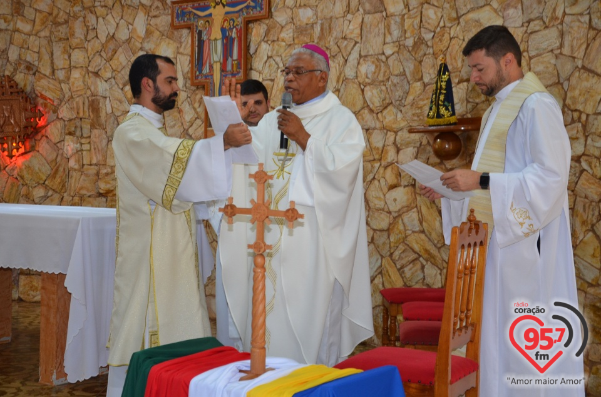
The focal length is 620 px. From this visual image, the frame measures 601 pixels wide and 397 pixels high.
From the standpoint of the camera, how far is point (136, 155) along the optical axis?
326cm

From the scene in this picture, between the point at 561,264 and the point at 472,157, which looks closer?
the point at 561,264

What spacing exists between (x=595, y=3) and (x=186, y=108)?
12.9 feet

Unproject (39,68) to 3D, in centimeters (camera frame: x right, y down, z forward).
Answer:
(-308, -154, 728)

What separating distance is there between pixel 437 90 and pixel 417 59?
0.58 m

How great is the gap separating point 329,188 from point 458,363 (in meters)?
1.17

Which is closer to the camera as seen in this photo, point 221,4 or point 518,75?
point 518,75

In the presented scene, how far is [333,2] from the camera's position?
5.65 meters

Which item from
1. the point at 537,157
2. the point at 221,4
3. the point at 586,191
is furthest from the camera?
the point at 221,4

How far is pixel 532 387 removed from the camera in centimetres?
304

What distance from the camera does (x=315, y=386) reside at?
192 centimetres

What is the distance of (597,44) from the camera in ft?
14.5

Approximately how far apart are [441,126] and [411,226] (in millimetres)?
979

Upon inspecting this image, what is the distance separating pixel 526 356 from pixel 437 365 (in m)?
0.80

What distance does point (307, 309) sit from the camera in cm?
346

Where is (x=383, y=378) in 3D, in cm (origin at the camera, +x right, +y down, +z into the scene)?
(27, 60, 204)

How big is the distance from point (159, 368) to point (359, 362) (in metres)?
0.90

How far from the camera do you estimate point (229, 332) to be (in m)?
3.77

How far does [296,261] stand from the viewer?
3.49 m

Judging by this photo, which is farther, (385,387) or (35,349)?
(35,349)

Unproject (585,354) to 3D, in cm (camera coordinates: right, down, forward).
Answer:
(204, 112, 444)

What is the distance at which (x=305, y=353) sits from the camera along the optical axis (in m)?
3.42

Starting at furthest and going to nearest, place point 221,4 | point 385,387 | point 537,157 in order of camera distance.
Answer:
point 221,4 → point 537,157 → point 385,387
